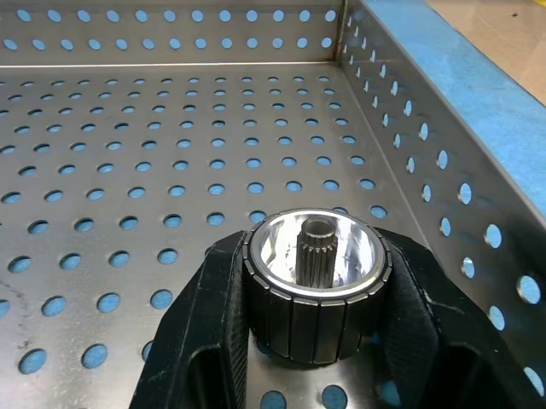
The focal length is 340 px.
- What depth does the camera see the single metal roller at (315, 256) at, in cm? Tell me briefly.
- The single metal roller at (315, 256) appears at a camera distance of 8.0 centimeters.
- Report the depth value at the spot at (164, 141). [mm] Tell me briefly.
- Along the camera's viewing axis, the spot at (164, 141) is 166 millimeters out.
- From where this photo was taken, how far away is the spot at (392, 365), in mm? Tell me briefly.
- The spot at (392, 365) lies at roughly 73 millimeters from the camera.
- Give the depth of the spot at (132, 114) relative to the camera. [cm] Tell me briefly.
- Relative to the camera, the spot at (132, 114) sits at a depth of 18.1 centimeters.
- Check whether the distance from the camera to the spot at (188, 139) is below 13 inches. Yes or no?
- Yes
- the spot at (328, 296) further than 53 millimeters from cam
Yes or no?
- Yes
